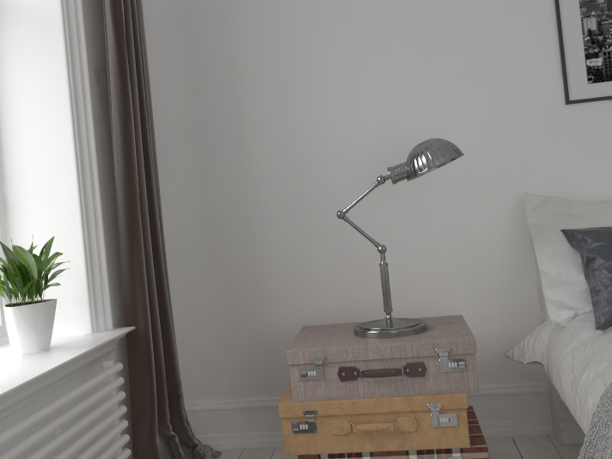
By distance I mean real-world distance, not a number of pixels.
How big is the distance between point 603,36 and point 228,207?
5.74 ft

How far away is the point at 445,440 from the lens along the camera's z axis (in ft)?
8.70

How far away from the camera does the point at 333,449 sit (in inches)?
106

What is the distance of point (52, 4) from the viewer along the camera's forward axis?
8.61 feet

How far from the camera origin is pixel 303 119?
3371mm

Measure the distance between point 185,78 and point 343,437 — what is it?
5.66 feet

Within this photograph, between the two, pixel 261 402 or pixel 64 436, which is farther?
pixel 261 402

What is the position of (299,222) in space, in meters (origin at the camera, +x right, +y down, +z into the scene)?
(-0.03, -0.03, 3.39)

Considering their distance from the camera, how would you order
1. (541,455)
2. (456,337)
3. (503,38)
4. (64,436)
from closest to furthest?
(64,436) → (456,337) → (541,455) → (503,38)

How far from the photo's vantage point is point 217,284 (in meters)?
3.45

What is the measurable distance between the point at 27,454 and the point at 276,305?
151 cm

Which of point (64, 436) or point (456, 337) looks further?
point (456, 337)

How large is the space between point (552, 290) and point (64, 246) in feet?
5.82

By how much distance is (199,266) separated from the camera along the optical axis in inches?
136

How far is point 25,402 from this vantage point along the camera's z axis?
2057 mm

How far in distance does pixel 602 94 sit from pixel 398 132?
2.78 feet

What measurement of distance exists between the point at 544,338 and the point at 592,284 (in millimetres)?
357

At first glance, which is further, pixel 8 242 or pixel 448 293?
pixel 448 293

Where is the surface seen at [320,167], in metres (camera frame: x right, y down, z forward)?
(0.06, -0.28, 3.37)

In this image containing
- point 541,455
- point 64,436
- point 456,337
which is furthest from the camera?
point 541,455

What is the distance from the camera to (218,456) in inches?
130

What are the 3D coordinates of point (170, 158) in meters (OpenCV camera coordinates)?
(-0.62, -0.32, 3.45)

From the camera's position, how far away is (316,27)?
3347 millimetres
